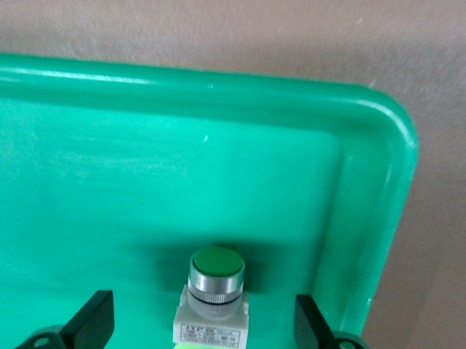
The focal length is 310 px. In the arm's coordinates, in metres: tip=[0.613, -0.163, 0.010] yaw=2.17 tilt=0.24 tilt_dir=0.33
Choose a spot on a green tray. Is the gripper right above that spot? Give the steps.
Green tray: at (107, 170)
Going straight down, the gripper lands at: (204, 312)
Error right in the picture ~ -0.047 m
Error up in the picture ~ 0.073 m
Picture right, in the arm's axes = (cos(yaw), sin(yaw)) = (cos(2.17), sin(2.17)) = (-0.564, 0.826)
Picture up, in the arm's axes = (-sin(yaw), cos(yaw)) = (-0.826, -0.564)
Move = error right * picture right + error up * picture up = -0.047 * (-0.564, 0.826) + 0.073 * (-0.826, -0.564) = (-0.034, -0.080) m
Target = tip + move = (0.613, -0.163) + (-0.034, -0.080) = (0.579, -0.243) m
Length of the move = sqrt((-0.034)**2 + (-0.080)**2) = 0.087 m
Lined up (within 0.02 m)? 0.087 >= 0.02, so no
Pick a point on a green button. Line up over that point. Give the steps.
Green button: at (215, 261)
Going straight down, the gripper lands at: (204, 312)
Error right in the picture ~ 0.007 m
Error up in the picture ~ 0.032 m
Picture right, in the arm's axes = (cos(yaw), sin(yaw)) = (cos(2.17), sin(2.17)) = (-0.564, 0.826)
Picture up, in the arm's axes = (-sin(yaw), cos(yaw)) = (-0.826, -0.564)
Move = error right * picture right + error up * picture up = 0.007 * (-0.564, 0.826) + 0.032 * (-0.826, -0.564) = (-0.030, -0.012) m
Target = tip + move = (0.613, -0.163) + (-0.030, -0.012) = (0.583, -0.175) m
Length of the move = sqrt((-0.030)**2 + (-0.012)**2) = 0.032 m
Lined up before moving (within 0.02 m)? 0.032 >= 0.02, so no
